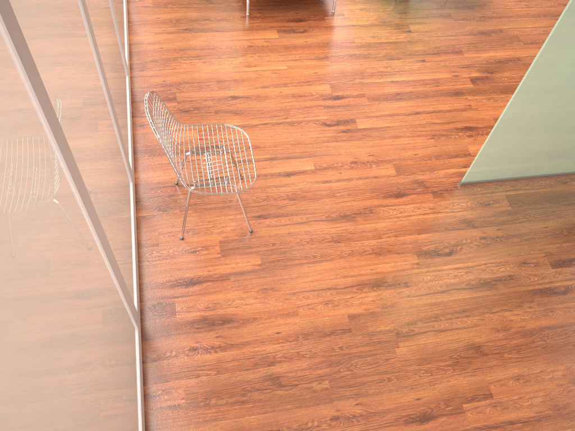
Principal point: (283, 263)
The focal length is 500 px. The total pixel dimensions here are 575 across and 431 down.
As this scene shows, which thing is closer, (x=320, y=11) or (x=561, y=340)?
(x=561, y=340)

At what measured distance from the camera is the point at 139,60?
3.95 metres

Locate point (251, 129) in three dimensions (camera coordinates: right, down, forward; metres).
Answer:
(-0.24, -0.99, 3.67)

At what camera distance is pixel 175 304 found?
291 centimetres

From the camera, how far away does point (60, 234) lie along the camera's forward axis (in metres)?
1.43

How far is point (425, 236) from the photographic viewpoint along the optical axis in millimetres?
3306

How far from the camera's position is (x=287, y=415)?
264 centimetres

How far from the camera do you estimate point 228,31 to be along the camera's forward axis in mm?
4230

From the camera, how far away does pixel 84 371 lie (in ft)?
4.98

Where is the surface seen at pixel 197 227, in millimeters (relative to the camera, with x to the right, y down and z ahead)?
(-554, -233, 3196)

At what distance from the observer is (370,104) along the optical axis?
3917 mm

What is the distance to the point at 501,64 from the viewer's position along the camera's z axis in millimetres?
4308

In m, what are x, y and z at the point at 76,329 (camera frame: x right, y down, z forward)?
(-0.62, 0.20, 1.48)

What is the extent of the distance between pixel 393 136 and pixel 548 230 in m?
1.28

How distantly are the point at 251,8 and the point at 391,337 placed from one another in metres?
3.24

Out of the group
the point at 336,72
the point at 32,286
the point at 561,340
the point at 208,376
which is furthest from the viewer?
the point at 336,72

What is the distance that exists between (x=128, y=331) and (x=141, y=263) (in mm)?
721

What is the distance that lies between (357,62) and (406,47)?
511mm

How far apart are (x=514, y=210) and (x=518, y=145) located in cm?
46

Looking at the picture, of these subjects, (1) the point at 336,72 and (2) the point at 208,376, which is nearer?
(2) the point at 208,376

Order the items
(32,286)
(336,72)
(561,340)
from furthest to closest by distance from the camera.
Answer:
1. (336,72)
2. (561,340)
3. (32,286)

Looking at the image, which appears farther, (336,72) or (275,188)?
(336,72)

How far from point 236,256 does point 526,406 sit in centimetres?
189
